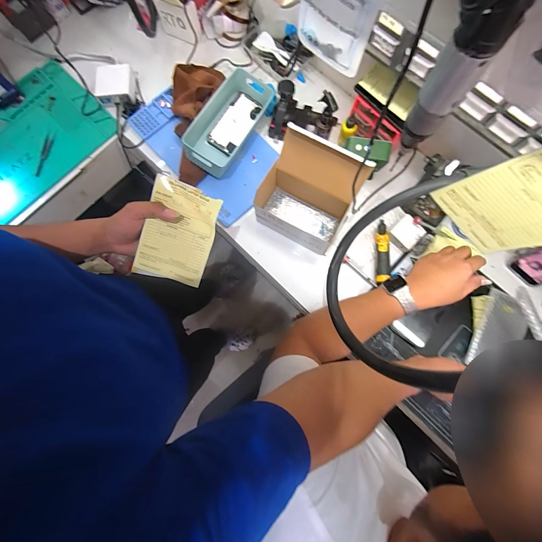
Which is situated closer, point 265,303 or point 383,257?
point 383,257

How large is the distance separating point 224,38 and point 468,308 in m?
0.887

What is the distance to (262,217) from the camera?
601 millimetres

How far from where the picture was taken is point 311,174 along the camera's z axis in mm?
546

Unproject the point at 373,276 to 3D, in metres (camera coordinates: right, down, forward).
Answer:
(0.228, 0.013, 0.613)

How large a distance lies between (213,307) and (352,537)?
3.677 feet

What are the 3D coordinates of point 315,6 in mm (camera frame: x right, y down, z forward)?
(41, -247, 256)

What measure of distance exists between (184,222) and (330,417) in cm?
32.6

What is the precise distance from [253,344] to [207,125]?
99.8 centimetres

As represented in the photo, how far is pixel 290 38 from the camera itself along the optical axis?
67.7 centimetres

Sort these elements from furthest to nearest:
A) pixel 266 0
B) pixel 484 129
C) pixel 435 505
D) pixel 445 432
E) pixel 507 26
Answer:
pixel 266 0 > pixel 445 432 > pixel 484 129 > pixel 435 505 > pixel 507 26

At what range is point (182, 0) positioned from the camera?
1.974ft

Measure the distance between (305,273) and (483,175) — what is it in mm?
402

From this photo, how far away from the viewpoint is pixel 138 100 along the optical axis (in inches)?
27.48

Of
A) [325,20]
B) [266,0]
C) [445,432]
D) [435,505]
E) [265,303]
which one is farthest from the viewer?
[265,303]

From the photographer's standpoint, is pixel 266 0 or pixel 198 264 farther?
pixel 266 0

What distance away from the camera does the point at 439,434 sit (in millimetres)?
550

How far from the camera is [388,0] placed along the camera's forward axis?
217 millimetres

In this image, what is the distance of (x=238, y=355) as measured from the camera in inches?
51.58

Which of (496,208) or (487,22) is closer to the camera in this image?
(487,22)

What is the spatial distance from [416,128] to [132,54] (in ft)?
2.676

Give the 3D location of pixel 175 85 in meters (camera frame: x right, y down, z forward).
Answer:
(-0.222, -0.430, 0.636)

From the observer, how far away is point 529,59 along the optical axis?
0.183 metres
